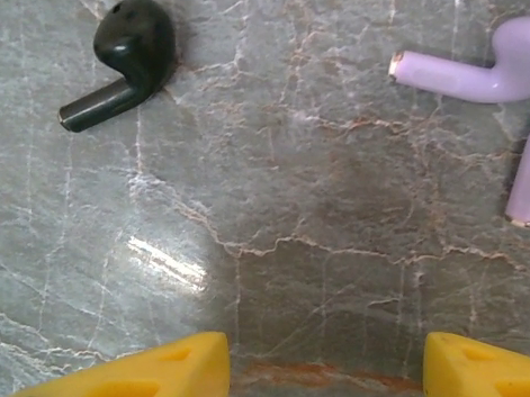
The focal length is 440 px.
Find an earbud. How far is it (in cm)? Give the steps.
Pixel: (135, 35)
Edges: (102, 120), (156, 4)
Apparent span = sqrt((156 - 102)^2 + (120 - 4)^2) = 128 px
Actual span: about 2.6 cm
Depth = focal length * actual span / apparent span = 440 * 2.6 / 128 = 8.9 cm
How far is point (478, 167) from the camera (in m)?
0.086
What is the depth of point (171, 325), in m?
0.101
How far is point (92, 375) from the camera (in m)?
0.070
